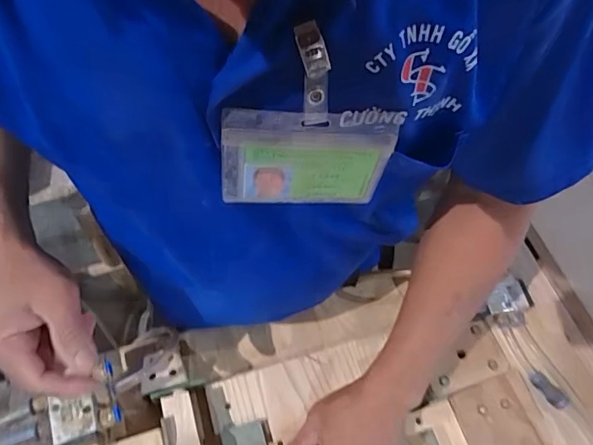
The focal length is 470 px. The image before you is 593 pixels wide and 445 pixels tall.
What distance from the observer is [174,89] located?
0.783 ft

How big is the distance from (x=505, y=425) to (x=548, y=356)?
9.2 cm

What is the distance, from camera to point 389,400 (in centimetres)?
45.2

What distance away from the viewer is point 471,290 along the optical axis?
0.406 metres

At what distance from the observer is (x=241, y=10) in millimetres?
221

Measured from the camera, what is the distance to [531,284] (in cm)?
55.8

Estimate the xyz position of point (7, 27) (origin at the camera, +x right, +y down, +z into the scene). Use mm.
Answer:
(-140, -94, 228)

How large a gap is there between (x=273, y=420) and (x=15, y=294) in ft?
1.040

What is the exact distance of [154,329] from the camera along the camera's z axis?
61.7 centimetres

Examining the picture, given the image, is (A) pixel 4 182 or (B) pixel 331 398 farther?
(B) pixel 331 398

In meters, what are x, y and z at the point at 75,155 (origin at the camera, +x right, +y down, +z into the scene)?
(-0.136, -0.041, 0.289)

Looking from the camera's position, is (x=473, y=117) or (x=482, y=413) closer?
(x=473, y=117)

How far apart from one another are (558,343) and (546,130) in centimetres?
31.7

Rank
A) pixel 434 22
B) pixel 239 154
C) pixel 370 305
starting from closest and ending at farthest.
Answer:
pixel 434 22 < pixel 239 154 < pixel 370 305

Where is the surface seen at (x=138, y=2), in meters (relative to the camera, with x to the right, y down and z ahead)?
(-0.069, -0.096, 0.204)

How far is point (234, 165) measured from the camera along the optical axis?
0.929ft

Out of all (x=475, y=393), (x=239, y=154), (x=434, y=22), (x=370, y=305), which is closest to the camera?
(x=434, y=22)

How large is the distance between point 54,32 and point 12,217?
0.766 feet

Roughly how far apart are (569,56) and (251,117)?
190 mm

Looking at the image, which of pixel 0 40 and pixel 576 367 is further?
pixel 576 367

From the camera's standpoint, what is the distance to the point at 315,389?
56.8 cm

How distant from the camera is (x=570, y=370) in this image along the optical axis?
1.683 feet

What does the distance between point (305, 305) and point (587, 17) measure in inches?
14.73
